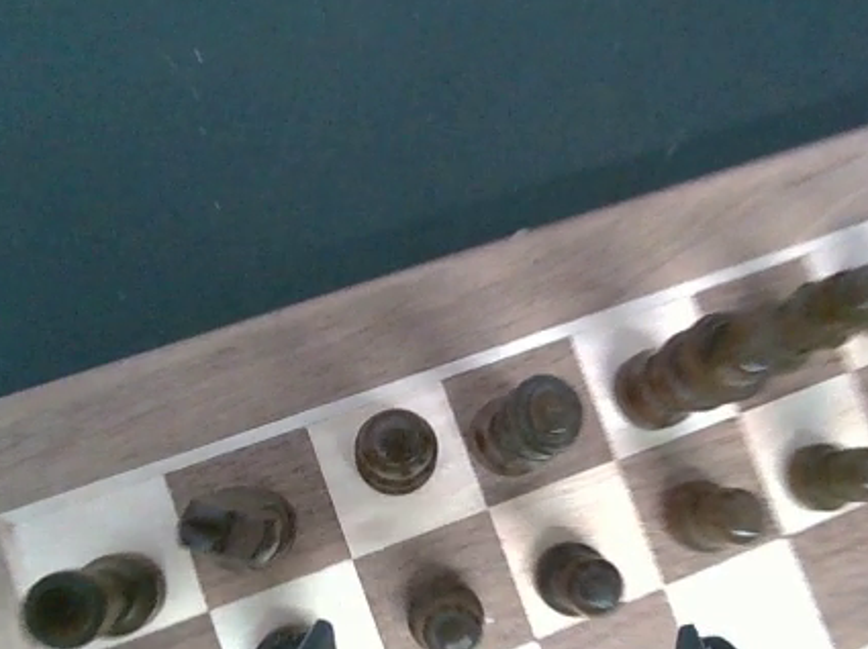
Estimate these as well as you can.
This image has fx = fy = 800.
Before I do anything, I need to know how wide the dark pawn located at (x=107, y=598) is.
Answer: 1.2 cm.
